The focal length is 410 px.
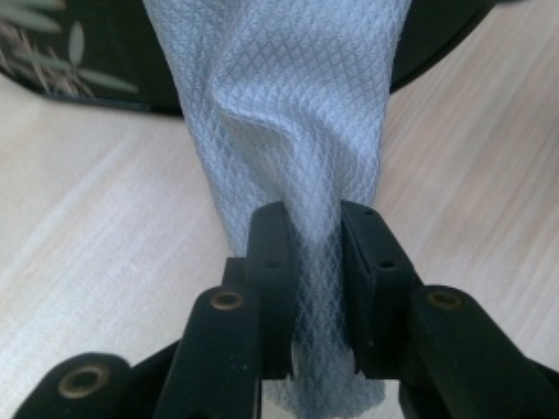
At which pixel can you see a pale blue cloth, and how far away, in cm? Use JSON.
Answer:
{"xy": [288, 106], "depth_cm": 9.0}

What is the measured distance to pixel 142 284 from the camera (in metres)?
0.149

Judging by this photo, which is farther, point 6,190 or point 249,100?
point 6,190

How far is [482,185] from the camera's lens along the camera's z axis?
179 mm

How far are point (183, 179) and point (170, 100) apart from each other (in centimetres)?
3.1

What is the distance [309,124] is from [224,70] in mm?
23

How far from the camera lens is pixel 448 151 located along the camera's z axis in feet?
0.592

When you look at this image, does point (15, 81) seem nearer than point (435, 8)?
No

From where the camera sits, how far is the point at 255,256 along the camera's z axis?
7.7cm

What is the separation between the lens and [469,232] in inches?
6.80

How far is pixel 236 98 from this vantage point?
0.091 m

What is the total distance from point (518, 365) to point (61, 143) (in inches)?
6.38

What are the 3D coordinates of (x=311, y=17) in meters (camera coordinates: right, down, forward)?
(0.007, -0.042, 0.090)

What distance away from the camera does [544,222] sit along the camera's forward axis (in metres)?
0.179

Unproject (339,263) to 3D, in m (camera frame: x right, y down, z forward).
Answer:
(0.013, 0.012, 0.089)

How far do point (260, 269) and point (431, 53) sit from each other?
9.8cm

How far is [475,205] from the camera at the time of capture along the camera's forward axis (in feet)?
0.577

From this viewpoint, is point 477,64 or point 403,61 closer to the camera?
point 403,61
